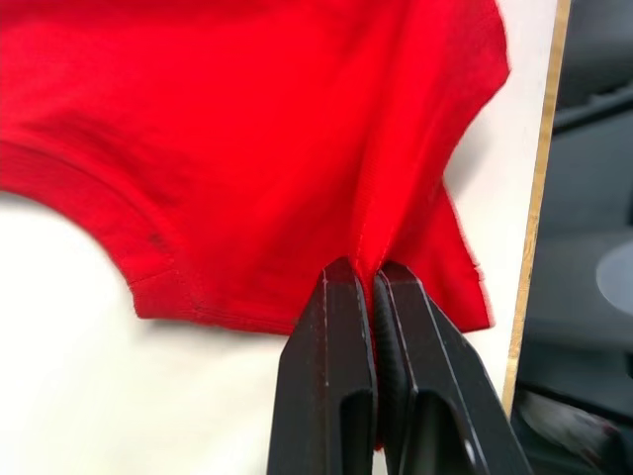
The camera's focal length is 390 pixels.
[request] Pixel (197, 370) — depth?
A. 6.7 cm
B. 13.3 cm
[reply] B.
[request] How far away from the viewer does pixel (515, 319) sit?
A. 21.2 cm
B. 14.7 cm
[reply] B.
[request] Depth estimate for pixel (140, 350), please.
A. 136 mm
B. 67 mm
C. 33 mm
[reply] A.
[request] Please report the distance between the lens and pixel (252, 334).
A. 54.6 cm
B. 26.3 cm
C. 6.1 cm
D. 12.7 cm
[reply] D.
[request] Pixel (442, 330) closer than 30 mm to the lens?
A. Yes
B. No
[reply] B.
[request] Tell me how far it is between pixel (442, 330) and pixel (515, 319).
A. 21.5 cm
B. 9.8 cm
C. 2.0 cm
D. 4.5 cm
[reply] B.
